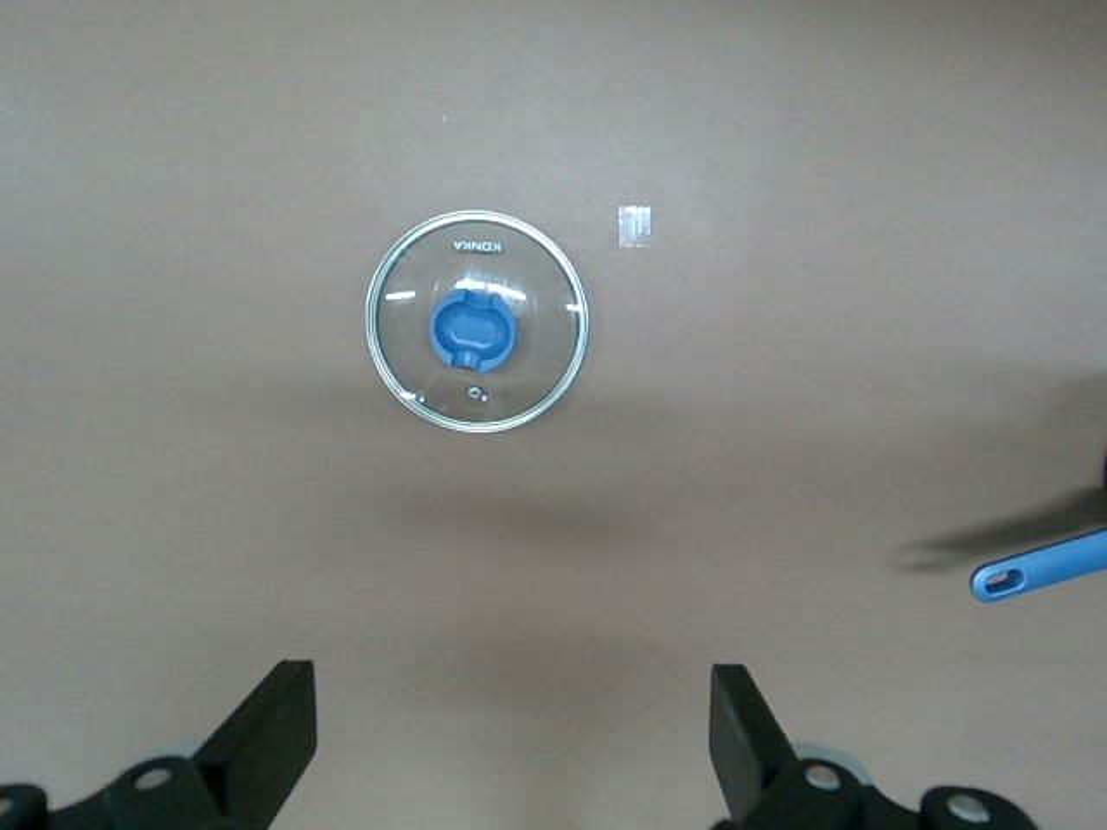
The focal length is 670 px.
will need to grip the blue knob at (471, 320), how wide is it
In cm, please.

Roughly 5.9 cm

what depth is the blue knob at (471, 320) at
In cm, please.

Roughly 47.5 cm

